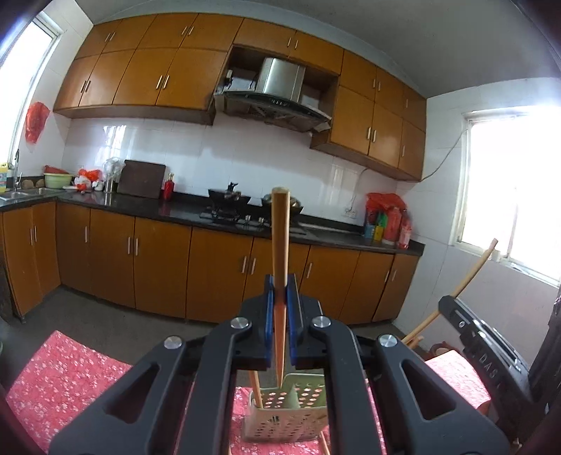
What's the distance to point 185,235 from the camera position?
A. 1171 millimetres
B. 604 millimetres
A
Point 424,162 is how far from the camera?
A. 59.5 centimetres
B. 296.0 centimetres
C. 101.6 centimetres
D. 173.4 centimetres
D
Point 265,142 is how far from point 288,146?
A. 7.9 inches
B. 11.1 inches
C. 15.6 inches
A
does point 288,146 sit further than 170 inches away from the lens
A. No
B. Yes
A
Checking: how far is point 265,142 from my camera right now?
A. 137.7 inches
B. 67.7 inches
B
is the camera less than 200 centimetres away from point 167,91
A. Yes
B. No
A
